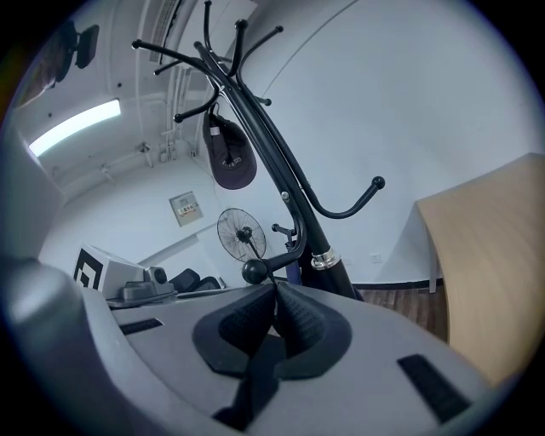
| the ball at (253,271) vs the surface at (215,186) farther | surface at (215,186) |
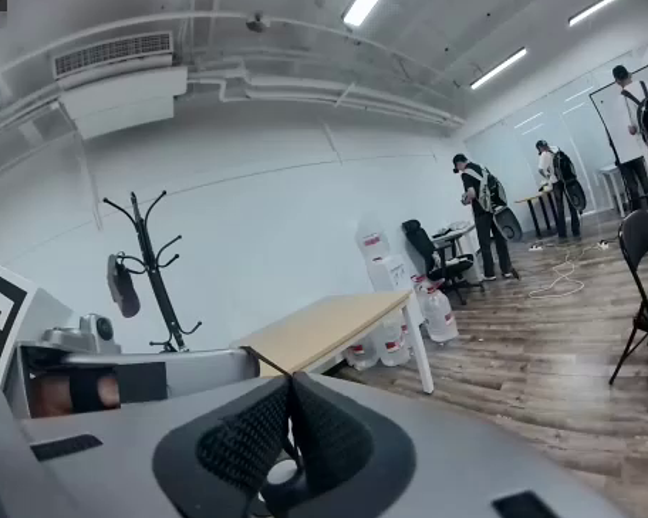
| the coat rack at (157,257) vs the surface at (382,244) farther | surface at (382,244) |
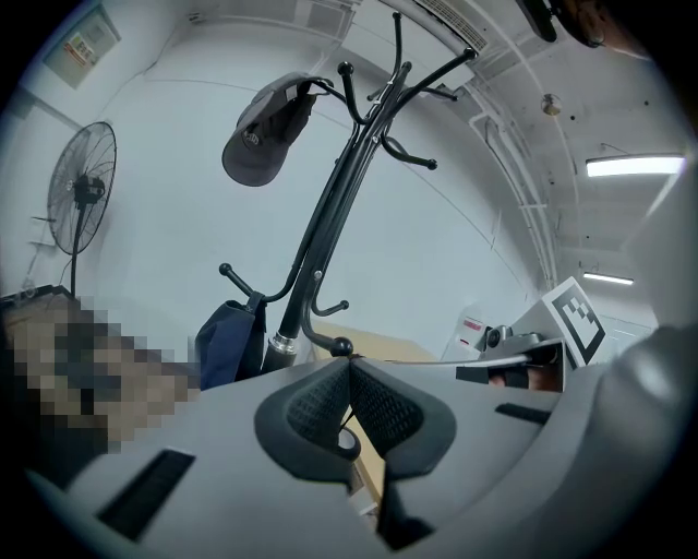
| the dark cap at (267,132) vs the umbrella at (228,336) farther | dark cap |
